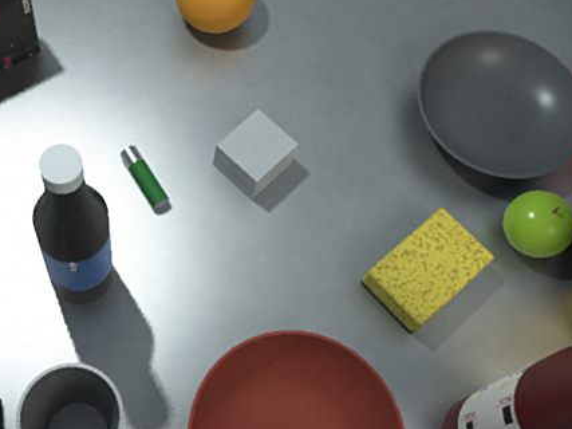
Camera-to-pixel (x=39, y=388) range? Measure in mm.
624 millimetres.
Can you tell if pixel (x=141, y=363) is closer to the camera than pixel (x=482, y=150)?
Yes.
Pixel (x=48, y=334) — depth? Measure in mm.
718 millimetres.
How much distance separates the camera from pixel (x=227, y=386)? Measure in mm.
704 millimetres.
What's the distance to pixel (x=98, y=223) from the camera position? Measure in mm.
606 millimetres.
